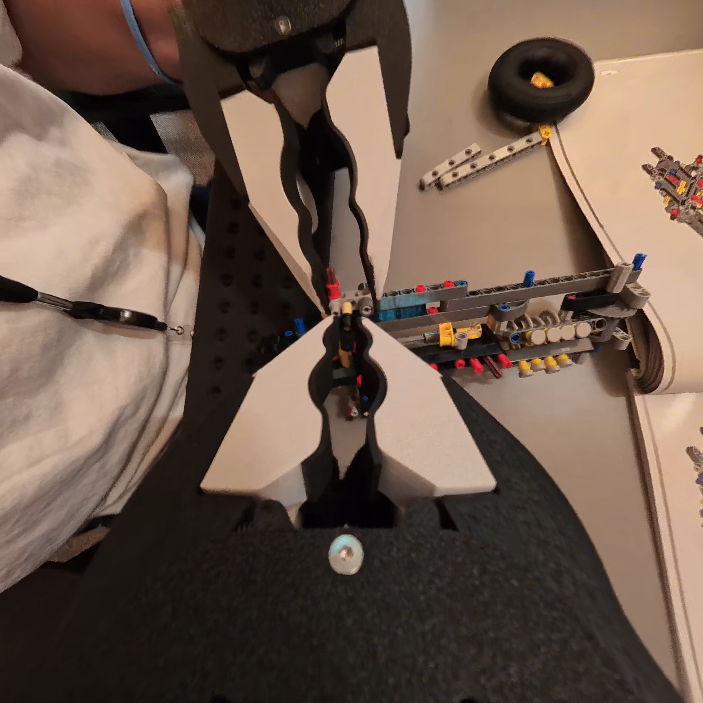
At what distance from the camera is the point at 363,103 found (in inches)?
4.86

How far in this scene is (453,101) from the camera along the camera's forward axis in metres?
0.25

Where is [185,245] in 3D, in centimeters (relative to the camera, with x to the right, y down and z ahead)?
(-14.7, -9.3, 26.0)

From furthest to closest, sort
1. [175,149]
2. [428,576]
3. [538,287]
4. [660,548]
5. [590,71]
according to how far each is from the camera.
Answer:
[175,149] → [590,71] → [660,548] → [538,287] → [428,576]

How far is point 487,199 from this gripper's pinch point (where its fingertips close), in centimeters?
17.7

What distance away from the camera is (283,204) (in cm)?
13.8

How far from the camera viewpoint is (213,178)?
23.8cm

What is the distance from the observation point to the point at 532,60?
23.3 centimetres

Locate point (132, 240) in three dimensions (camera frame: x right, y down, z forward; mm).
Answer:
(-161, -82, 216)

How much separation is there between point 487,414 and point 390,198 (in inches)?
4.18

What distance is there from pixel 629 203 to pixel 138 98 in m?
0.46

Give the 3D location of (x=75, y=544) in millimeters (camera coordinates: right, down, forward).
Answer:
(-274, 192, 292)

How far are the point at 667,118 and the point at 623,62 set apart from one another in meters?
0.06

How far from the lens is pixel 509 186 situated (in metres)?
0.24

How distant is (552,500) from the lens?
2.42 inches

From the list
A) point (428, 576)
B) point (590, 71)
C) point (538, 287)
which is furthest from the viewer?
point (590, 71)

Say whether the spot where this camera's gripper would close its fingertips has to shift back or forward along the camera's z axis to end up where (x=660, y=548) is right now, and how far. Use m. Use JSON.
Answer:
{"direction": "forward", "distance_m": 0.042}

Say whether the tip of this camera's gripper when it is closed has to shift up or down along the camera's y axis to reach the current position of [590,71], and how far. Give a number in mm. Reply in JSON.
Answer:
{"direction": "up", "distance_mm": 194}

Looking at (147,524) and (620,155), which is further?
(620,155)

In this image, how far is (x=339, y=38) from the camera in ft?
0.40

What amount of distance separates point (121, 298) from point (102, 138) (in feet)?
0.43

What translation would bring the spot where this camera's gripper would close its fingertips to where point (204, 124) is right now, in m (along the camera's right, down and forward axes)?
(-0.064, -0.085, -0.022)

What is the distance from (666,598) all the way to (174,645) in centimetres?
30.0

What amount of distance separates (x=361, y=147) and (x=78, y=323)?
0.634 ft

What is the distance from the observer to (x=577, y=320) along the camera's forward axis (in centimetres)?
17.2

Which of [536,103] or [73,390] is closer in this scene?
[73,390]

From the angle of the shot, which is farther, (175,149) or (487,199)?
(175,149)
